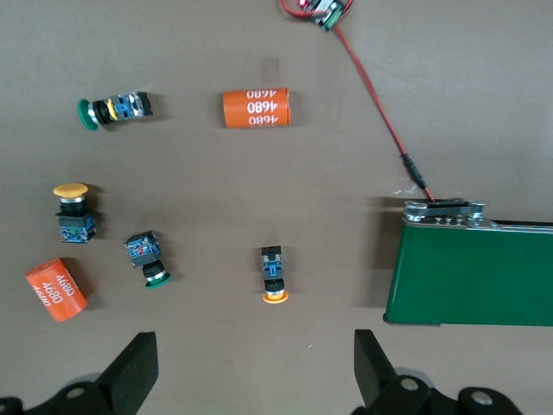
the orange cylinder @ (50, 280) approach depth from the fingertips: 29.6 centimeters.
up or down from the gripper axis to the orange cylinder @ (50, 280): Down.
